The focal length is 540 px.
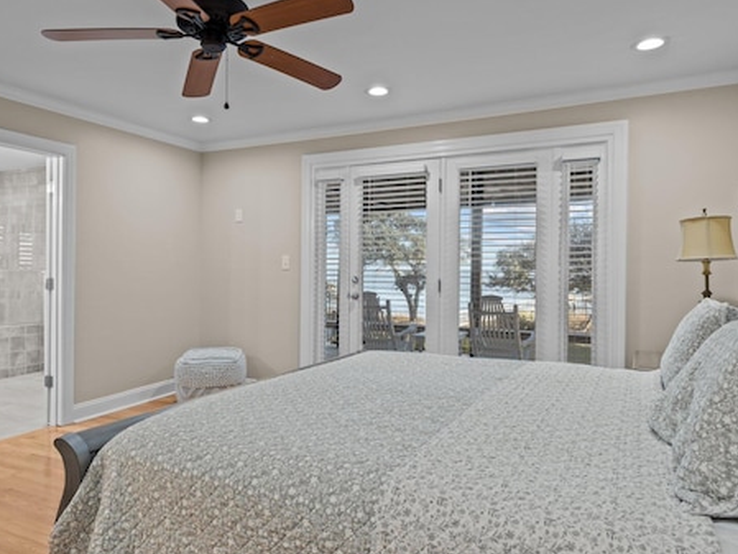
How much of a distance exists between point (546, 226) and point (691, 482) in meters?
2.91

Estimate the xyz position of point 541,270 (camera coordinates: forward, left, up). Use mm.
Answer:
(3893, -1229, 50)

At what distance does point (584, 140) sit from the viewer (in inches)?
147

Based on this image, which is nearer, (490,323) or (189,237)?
(490,323)

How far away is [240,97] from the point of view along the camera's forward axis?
3.79m

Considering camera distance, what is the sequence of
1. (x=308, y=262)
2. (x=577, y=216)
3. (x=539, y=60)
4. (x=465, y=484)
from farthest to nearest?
(x=308, y=262), (x=577, y=216), (x=539, y=60), (x=465, y=484)

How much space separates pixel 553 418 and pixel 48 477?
9.38ft

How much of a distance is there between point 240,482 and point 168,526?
0.27 metres

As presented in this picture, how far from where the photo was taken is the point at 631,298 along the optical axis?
3.63m

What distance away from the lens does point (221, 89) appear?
358 cm

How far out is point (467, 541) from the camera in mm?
1107

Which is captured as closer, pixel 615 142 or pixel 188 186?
pixel 615 142

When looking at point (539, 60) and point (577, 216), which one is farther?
point (577, 216)

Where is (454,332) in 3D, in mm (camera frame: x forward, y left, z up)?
(4196, -656, -430)

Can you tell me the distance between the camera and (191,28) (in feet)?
6.93

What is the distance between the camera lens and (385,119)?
4.35 metres

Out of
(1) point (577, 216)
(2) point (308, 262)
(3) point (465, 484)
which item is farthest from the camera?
(2) point (308, 262)

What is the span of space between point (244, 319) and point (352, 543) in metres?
4.03

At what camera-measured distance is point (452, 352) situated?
4.20 meters

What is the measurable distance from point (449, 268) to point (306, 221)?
1.36 m

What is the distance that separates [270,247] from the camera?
4.93 metres

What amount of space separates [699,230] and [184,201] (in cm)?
414

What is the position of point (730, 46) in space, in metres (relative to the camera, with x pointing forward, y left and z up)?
(2.98, -1.96, 1.25)
